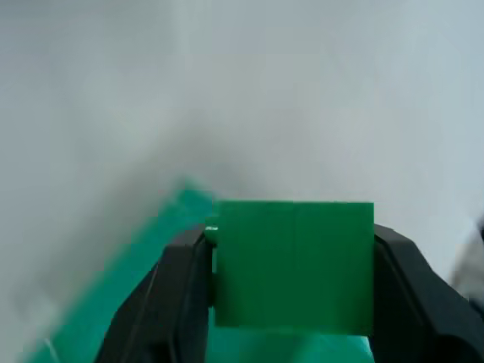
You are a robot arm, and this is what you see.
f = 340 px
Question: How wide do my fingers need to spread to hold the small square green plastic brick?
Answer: About 38 millimetres

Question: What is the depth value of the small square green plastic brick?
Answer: About 82 millimetres

